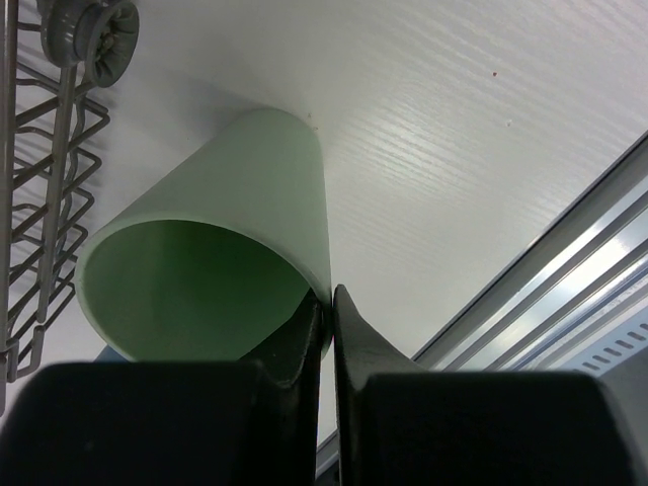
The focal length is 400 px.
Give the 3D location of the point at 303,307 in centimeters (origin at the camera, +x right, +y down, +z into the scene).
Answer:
(-0.8, 1.9, 12.1)

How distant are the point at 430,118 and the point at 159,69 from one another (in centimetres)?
14.6

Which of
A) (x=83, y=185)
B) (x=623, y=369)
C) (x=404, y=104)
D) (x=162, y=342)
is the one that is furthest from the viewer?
(x=623, y=369)

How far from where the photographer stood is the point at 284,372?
73 mm

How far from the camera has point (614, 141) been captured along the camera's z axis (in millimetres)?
218

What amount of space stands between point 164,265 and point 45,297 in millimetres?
105

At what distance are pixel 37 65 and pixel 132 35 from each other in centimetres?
11.0

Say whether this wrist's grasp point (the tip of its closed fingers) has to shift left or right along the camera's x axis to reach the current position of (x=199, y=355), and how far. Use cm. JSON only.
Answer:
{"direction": "left", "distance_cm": 5.4}

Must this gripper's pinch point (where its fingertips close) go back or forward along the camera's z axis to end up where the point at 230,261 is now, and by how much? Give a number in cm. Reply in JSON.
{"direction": "forward", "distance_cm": 5.9}

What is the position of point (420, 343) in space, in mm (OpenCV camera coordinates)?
(75, 82, 328)

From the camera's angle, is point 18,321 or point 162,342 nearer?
point 162,342

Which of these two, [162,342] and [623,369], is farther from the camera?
[623,369]

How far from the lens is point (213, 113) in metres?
0.22

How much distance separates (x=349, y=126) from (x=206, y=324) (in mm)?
129

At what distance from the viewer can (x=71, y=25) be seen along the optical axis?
119 mm

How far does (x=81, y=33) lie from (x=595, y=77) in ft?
0.74

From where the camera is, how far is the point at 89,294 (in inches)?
5.37

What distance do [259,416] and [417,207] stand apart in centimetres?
21.8

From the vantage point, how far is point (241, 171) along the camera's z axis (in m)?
0.15

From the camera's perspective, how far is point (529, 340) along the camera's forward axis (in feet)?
1.04

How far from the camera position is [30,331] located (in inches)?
13.19

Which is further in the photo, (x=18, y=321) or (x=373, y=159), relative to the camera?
(x=18, y=321)

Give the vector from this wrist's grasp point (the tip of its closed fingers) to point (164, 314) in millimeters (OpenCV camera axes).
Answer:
(-70, 12, 22)

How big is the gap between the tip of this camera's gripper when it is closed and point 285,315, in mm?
44

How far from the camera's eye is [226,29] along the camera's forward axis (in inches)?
7.60

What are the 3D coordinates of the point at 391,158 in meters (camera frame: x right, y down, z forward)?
(0.036, -0.050, 0.230)

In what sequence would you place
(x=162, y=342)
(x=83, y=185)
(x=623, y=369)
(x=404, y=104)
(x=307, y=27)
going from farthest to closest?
1. (x=623, y=369)
2. (x=83, y=185)
3. (x=404, y=104)
4. (x=307, y=27)
5. (x=162, y=342)
